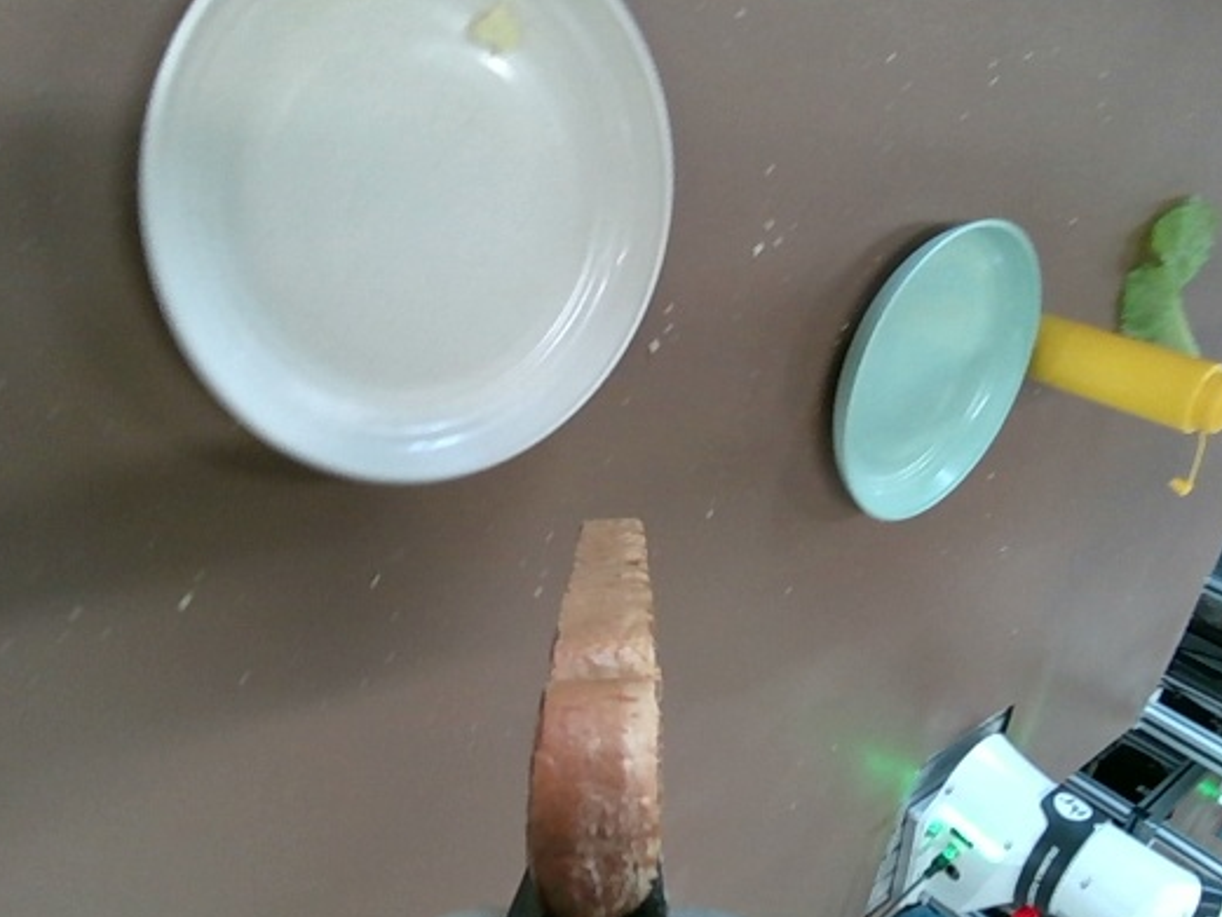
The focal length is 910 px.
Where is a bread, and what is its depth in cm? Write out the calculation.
Location: (596, 789)
Endpoints: (533, 759), (657, 759)
Size in the image = 657 - 533 = 124 px
Physical size ≈ 1.8 cm
Depth = focal length * physical size / size in the image = 910 * 1.8 / 124 = 13.2 cm
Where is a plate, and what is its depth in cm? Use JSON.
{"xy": [409, 153], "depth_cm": 31.7}
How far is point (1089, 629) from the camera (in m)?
1.124
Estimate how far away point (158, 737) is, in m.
0.359
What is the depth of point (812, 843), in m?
0.827
